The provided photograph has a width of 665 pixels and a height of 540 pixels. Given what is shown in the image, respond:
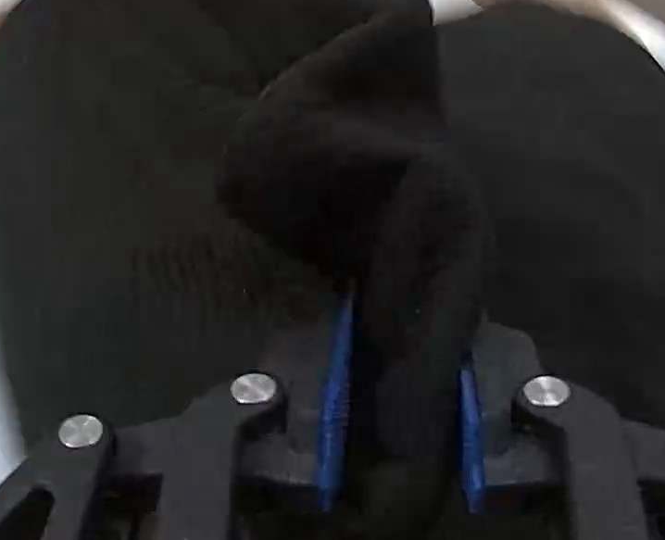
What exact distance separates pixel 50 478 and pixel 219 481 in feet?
0.078

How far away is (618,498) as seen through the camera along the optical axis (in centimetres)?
5.9

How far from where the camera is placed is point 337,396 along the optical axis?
0.086 metres

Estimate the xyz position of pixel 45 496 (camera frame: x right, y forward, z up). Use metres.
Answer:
(-0.039, 0.066, -0.032)

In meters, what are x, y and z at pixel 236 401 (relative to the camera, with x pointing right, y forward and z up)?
(-0.014, 0.082, -0.020)

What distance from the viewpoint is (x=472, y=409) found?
0.084 meters

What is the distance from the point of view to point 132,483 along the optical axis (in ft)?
0.241

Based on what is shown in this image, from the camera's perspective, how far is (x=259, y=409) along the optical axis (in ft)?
0.264

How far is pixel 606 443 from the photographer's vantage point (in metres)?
0.068

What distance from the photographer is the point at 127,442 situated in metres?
0.080

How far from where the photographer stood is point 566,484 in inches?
2.52

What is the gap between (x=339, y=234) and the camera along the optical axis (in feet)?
0.381

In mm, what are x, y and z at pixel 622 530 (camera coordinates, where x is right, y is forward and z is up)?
(31, 55, -32)
